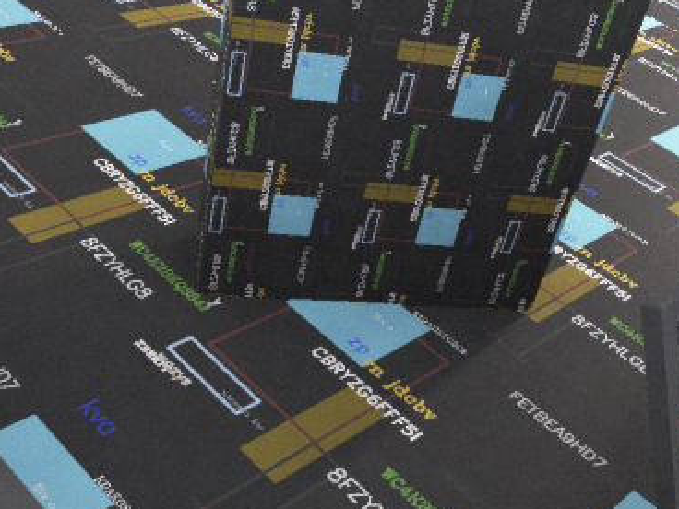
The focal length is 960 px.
Input: How far away from the viewer does pixel (200, 118) sit? I need it in meters. Round it.
Output: 0.69
Input: Along the viewing direction, how far away is pixel (672, 432)? I need it in meters. Round it.
Output: 0.32
Input: i need the depth for pixel (576, 224)
I need it in meters. Round it.
Output: 0.67
Input: How far back from the lens is pixel (347, 122)? I need it in meters. Round it.
Output: 0.48
